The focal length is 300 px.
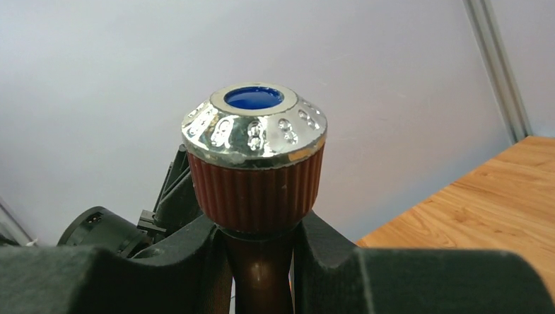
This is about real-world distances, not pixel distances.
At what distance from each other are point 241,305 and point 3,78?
0.65 metres

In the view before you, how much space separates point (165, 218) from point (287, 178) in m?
0.14

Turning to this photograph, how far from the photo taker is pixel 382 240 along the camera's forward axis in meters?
0.60

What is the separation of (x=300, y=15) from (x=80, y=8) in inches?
15.35

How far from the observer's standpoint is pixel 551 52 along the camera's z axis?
1.817 feet

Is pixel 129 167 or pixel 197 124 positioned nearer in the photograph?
pixel 197 124

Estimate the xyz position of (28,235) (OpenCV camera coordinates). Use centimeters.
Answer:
(-47.3, 14.9, 57.1)

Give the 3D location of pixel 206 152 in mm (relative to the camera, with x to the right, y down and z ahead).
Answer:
(-17, -1, 72)

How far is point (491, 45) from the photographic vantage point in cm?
63.8

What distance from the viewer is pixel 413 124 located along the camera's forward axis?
66.0cm

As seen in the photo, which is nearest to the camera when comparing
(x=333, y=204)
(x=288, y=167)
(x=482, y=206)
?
(x=288, y=167)

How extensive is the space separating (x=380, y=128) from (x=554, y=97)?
33.2 centimetres

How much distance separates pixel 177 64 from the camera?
56.5 centimetres

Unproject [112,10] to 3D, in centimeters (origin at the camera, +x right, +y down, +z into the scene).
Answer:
(-28.8, -25.7, 52.7)

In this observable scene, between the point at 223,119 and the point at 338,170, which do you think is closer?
the point at 223,119

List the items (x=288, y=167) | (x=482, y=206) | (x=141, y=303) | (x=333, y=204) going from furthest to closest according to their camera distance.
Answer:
1. (x=333, y=204)
2. (x=482, y=206)
3. (x=288, y=167)
4. (x=141, y=303)

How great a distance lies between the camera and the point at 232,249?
94 mm

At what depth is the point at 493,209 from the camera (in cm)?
52.6

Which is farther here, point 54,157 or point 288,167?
point 54,157

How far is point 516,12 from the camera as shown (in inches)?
22.51

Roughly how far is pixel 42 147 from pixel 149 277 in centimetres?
64.9

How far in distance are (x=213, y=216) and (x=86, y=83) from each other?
0.58m

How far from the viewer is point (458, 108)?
670 millimetres
